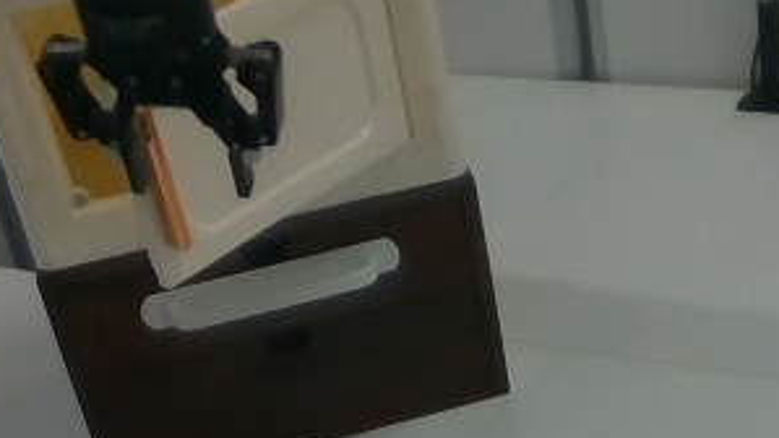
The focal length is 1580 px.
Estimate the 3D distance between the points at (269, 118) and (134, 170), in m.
0.10
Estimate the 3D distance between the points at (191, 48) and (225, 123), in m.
0.06
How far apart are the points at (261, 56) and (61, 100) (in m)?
0.13
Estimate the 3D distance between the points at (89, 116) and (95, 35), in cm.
9.3
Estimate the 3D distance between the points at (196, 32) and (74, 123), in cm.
11.7
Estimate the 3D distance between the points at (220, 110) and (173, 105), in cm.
2.8
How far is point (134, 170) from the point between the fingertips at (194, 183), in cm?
3.9
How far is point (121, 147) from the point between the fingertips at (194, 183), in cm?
5.4
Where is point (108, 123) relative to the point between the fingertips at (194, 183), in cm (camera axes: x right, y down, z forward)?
-4.4, -3.1, -3.8
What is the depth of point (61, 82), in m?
0.94
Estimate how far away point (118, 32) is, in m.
0.88
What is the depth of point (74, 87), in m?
0.95
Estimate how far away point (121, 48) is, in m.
0.89
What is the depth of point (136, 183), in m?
1.00
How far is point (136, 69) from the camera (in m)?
0.93
